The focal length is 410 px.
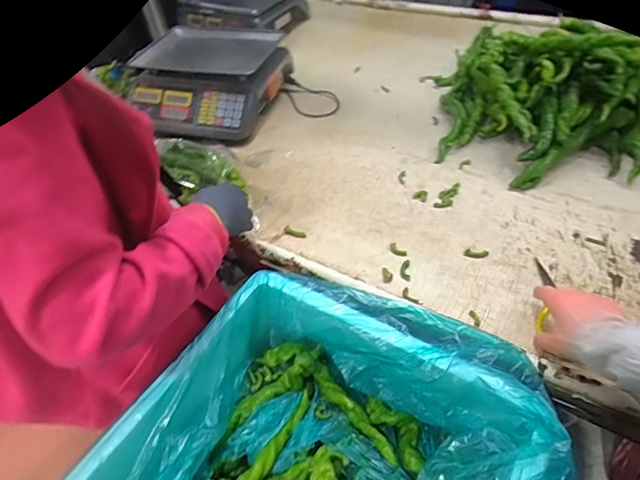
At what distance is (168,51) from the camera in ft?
3.539

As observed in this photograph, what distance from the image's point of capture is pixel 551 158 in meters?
0.824

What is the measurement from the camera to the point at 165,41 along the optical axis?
1080mm

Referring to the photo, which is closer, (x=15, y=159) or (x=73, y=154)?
(x=15, y=159)

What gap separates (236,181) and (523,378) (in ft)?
2.046

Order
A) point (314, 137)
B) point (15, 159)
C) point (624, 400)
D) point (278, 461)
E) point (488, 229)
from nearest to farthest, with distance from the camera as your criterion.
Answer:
point (15, 159), point (624, 400), point (278, 461), point (488, 229), point (314, 137)

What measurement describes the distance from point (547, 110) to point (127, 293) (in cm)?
86.6

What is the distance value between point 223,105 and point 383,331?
0.684 meters

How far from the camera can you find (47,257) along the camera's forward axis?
0.369 m

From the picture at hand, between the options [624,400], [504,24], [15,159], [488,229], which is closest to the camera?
[15,159]

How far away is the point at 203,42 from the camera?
3.477ft

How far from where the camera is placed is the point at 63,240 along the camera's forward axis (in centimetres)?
37.4

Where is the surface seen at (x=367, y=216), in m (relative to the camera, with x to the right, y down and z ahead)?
(0.092, -0.046, 0.784)

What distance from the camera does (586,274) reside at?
2.146 feet

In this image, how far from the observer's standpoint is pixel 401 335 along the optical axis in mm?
557

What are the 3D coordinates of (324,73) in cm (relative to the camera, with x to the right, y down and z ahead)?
(1.4, -47.2, 116.2)

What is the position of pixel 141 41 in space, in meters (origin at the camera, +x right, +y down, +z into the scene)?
(-0.571, -0.638, 1.312)

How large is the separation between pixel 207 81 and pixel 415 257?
26.29 inches

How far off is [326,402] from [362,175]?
46.2 cm

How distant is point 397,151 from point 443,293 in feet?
1.324

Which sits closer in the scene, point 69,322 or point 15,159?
point 15,159

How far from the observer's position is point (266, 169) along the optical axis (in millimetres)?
830

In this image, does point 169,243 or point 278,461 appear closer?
point 169,243
